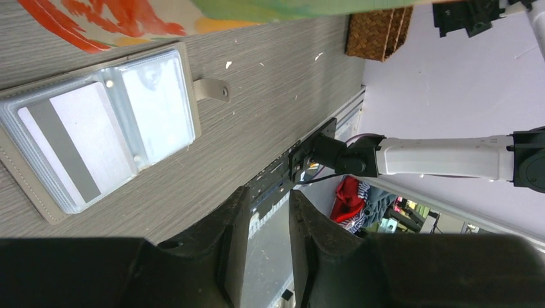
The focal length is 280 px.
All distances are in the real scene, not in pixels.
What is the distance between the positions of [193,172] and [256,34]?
184mm

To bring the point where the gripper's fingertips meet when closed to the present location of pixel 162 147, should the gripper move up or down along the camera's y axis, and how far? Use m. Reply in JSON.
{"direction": "up", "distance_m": 0.026}

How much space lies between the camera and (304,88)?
0.492 metres

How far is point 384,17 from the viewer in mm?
506

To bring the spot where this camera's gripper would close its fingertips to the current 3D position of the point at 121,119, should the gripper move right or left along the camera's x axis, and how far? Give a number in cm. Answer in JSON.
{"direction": "left", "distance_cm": 12.0}

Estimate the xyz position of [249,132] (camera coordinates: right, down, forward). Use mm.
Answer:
(-33, -34, 401)

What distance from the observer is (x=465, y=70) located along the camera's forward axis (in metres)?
0.643

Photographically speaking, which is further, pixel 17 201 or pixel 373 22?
pixel 373 22

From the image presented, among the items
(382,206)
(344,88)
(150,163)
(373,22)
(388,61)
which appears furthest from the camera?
(382,206)

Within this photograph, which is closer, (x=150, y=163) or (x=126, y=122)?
(x=126, y=122)

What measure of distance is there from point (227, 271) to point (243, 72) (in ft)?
0.997

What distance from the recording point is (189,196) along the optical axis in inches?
13.44

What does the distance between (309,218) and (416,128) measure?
2.589ft

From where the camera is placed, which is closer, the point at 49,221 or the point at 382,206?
the point at 49,221

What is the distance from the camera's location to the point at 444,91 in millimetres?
688

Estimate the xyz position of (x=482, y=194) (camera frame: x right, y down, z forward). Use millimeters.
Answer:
(576, 105, 754)

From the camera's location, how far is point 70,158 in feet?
0.652

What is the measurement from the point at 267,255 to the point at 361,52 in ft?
1.544

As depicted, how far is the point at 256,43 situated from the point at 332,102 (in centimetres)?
32.9

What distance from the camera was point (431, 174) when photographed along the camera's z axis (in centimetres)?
46.6

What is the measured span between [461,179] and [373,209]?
288 mm

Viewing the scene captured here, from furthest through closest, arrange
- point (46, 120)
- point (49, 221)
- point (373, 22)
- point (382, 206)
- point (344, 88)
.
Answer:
1. point (382, 206)
2. point (344, 88)
3. point (373, 22)
4. point (49, 221)
5. point (46, 120)

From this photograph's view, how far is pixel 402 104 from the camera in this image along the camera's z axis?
764 mm

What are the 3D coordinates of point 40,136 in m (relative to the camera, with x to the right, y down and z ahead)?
(-0.151, -0.012, 0.179)

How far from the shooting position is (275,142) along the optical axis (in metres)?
0.473

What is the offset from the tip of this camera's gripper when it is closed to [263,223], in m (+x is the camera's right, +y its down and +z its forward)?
(-0.014, 0.114, 0.390)

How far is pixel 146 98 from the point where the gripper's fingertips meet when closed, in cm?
15.2
